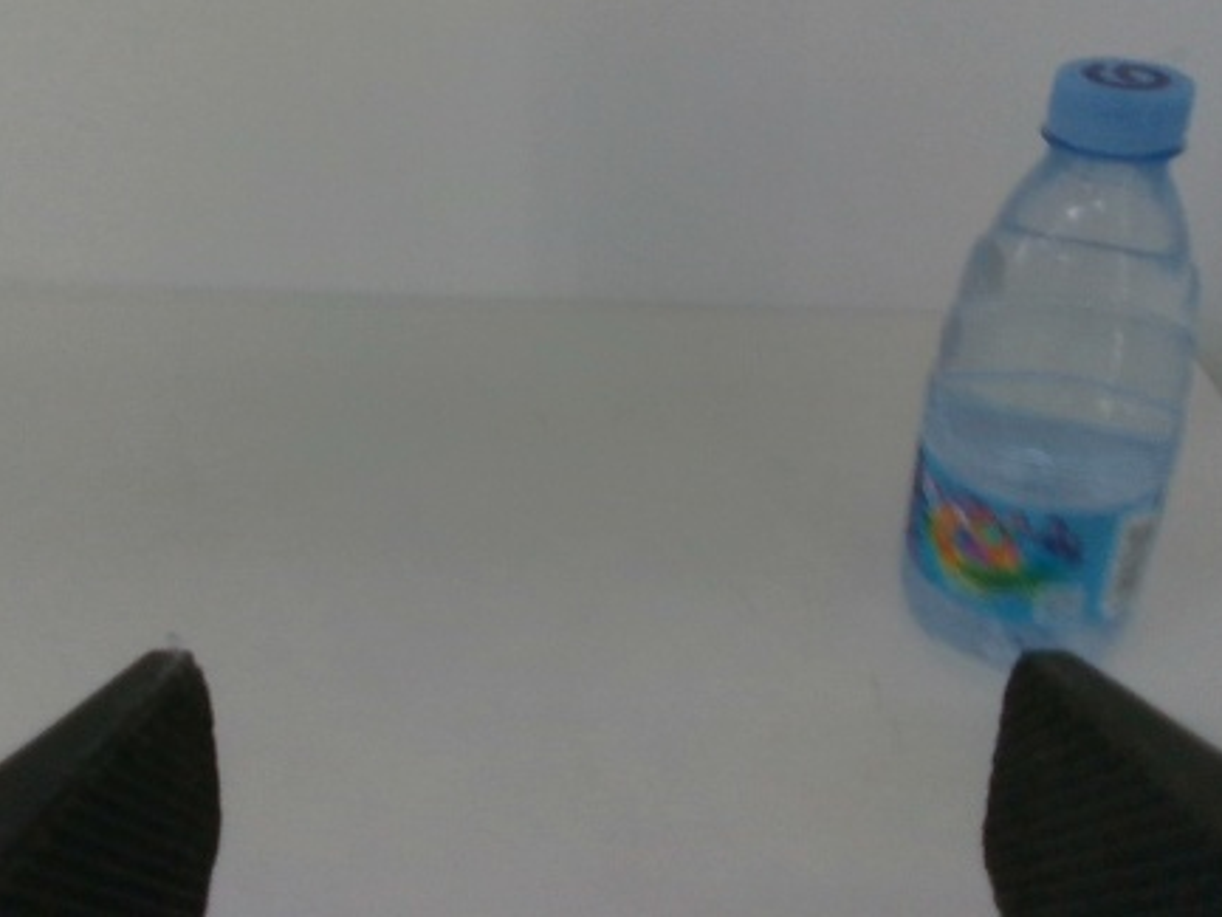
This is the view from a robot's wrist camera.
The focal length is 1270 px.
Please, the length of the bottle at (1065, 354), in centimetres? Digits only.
16.7

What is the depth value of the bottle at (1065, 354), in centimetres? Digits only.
32.5

